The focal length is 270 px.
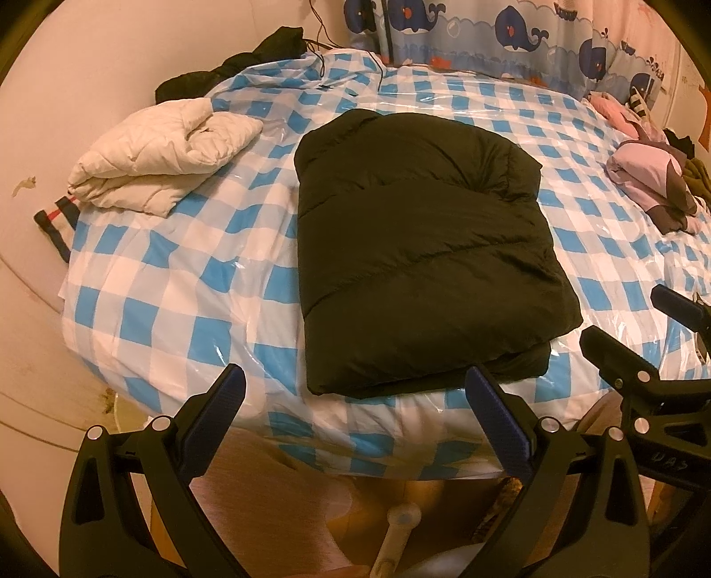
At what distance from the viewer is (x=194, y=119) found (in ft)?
1.26

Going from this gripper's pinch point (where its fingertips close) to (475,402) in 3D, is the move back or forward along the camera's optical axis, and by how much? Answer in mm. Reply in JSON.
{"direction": "back", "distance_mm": 31}

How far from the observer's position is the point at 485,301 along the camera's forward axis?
181 mm

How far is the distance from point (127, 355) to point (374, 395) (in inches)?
12.87

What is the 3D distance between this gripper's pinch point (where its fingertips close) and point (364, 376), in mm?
71

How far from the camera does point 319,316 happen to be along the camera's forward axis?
0.22 meters

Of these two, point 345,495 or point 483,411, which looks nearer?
point 483,411

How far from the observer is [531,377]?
0.851ft

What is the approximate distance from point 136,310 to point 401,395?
1.169 feet

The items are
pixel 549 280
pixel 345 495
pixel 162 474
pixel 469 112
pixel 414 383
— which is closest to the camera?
pixel 162 474

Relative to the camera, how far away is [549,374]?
25.6 centimetres

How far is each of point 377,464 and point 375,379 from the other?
9.80 inches

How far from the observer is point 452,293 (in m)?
0.18

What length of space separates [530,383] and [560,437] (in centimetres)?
25.8

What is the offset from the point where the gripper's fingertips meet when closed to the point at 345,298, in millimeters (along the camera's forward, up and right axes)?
(78, 29, -6)

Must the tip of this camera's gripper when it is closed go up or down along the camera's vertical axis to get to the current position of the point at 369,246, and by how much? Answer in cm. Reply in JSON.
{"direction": "up", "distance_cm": 7.1}

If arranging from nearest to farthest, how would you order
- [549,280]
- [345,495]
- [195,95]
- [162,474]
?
[162,474] < [549,280] < [345,495] < [195,95]

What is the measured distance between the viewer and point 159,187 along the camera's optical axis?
0.34 m

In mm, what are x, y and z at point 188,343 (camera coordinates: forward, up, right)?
(299, -65, -209)

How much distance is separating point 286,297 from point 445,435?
25.9 cm

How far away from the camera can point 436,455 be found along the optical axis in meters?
0.30

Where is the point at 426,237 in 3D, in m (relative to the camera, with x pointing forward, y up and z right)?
(0.203, 0.041, 0.056)

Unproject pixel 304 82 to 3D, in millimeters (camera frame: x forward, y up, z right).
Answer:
(613, 599, -140)

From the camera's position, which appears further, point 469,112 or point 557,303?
point 469,112

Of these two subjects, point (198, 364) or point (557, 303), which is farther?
point (198, 364)

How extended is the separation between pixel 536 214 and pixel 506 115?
26.35 inches

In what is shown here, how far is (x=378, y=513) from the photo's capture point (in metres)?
0.54
